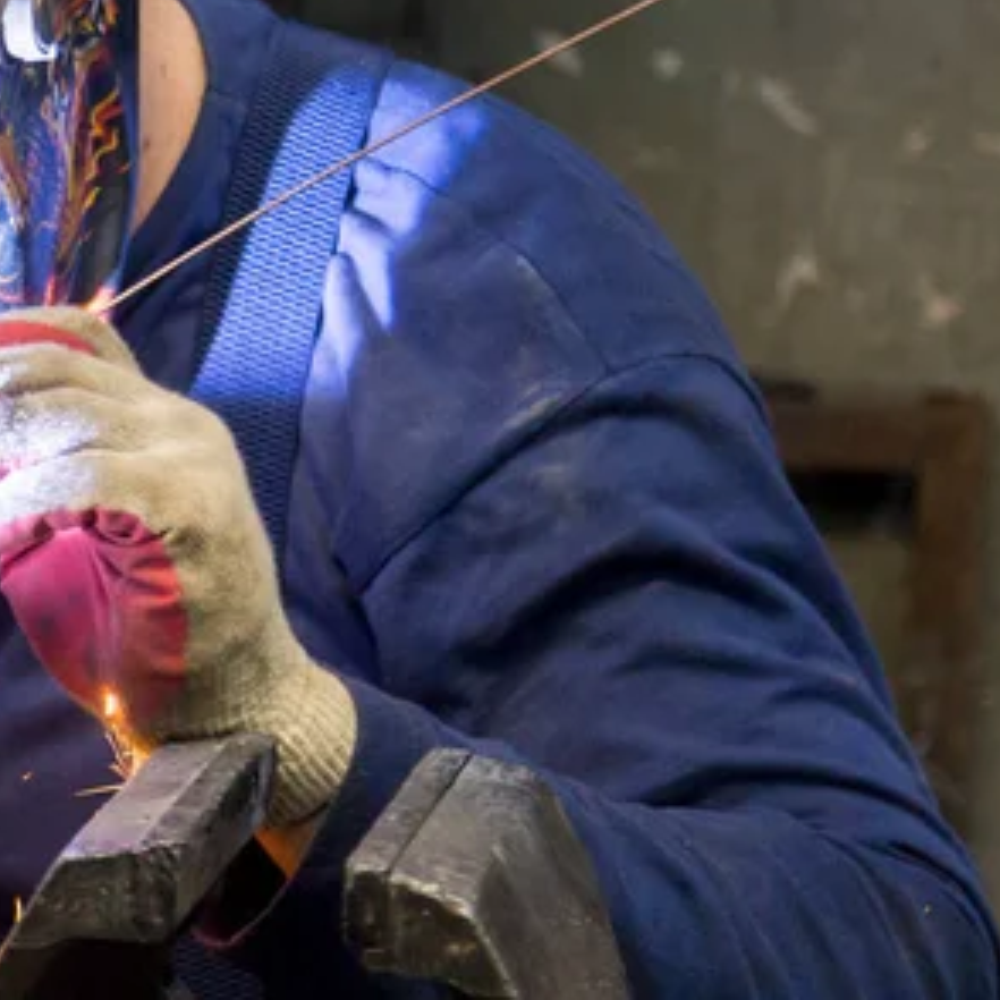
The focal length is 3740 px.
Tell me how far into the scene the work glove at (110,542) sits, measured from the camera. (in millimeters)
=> Around 1268 millimeters.
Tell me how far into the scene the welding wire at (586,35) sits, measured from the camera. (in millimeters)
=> Around 1480 millimeters.
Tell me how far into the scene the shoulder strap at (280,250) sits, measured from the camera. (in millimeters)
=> Around 1466 millimeters.
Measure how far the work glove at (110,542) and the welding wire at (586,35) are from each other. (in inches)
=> Around 13.5 inches.
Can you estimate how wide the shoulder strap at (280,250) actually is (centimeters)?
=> Around 4.3 centimeters.
